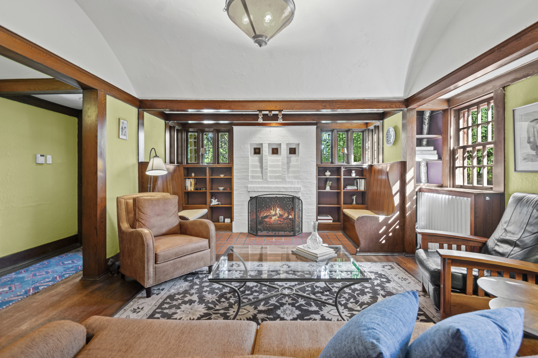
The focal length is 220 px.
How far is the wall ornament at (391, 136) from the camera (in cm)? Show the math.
Endpoints: (389, 126), (389, 146)
Real size: about 33.1 cm
Apparent size = 146 - 126 = 20 px
Depth = focal length * real size / apparent size = 220 * 33.1 / 20 = 364.1 cm
